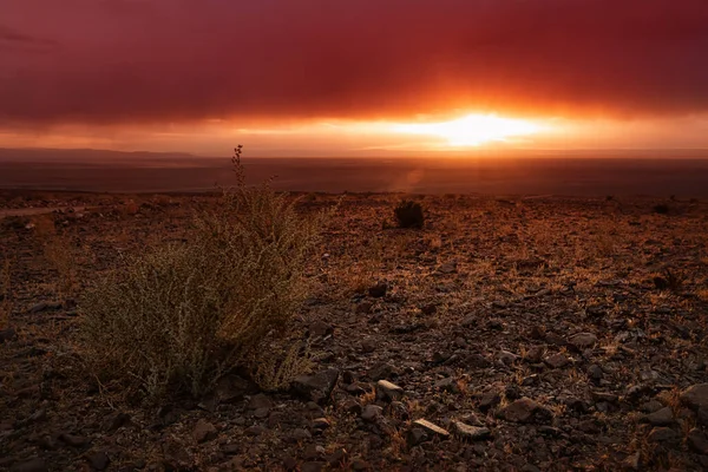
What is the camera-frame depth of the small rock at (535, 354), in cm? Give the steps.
Edge pixels: (523, 354), (543, 354)
Physical size parallel to the image plane ≈ 19.9 cm
Size in the image = 543 - 523 = 20 px
Focal length ≈ 520 px
Depth = focal length * physical size / size in the image = 520 * 19.9 / 20 = 517.4 cm
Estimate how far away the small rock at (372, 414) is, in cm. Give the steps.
Edge pixels: (361, 413), (382, 413)
Physical size parallel to the image plane ≈ 16.2 cm
Size in the image = 382 - 361 = 21 px
Depth = focal length * physical size / size in the image = 520 * 16.2 / 21 = 401.1 cm
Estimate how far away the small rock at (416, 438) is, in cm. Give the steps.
Edge pixels: (406, 436), (429, 436)
Physical size parallel to the image plane ≈ 16.6 cm
Size in the image = 429 - 406 = 23 px
Depth = focal length * physical size / size in the image = 520 * 16.6 / 23 = 375.3 cm
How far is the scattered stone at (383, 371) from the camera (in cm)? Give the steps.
Edge pixels: (368, 374), (397, 368)
Physical size parallel to the image plane ≈ 27.6 cm
Size in the image = sqrt((397 - 368)^2 + (374 - 368)^2) = 30 px
Depth = focal length * physical size / size in the image = 520 * 27.6 / 30 = 478.4 cm
